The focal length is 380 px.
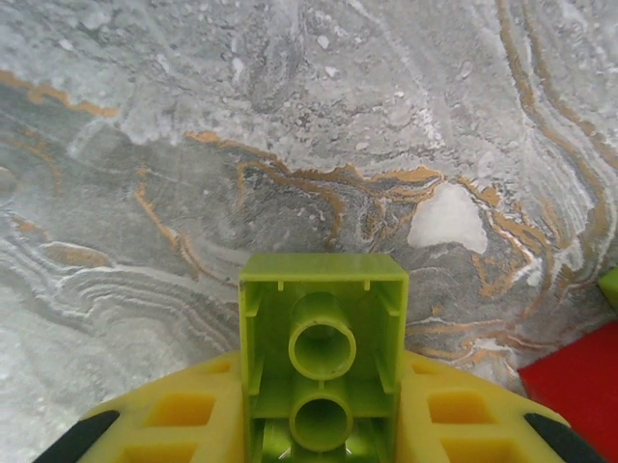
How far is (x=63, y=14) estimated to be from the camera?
0.085 m

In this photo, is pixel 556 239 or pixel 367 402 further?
pixel 556 239

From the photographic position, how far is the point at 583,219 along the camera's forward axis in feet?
0.328

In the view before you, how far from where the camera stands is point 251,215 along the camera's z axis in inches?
3.71

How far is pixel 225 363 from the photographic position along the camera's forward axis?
0.082m

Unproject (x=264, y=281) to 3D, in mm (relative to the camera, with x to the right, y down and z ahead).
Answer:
(-11, 11, 82)

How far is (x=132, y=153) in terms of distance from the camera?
0.090 metres

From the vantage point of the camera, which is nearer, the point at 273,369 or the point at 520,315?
the point at 273,369

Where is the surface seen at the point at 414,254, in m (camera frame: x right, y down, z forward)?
(0.026, 0.006, 0.098)

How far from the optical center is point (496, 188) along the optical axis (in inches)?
3.83

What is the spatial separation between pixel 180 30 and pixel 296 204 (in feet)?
0.159

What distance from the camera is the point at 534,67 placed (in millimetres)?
93

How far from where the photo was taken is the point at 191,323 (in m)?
0.097

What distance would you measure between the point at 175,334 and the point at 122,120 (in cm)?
5.5

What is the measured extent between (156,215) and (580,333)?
0.119 meters

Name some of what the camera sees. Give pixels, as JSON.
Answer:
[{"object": "lime brick", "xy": [322, 327]}]

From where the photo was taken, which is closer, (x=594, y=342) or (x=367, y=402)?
(x=367, y=402)

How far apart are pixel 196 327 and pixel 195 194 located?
0.034 meters
